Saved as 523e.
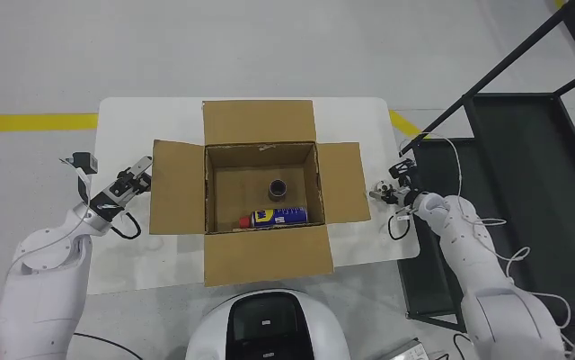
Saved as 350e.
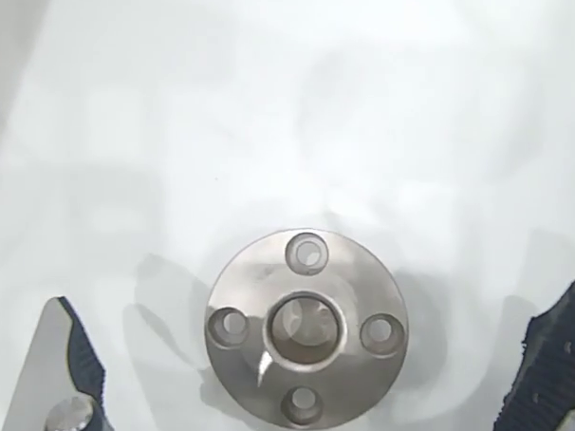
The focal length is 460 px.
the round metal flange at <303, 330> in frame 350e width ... 56 mm
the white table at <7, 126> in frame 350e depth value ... 153 mm
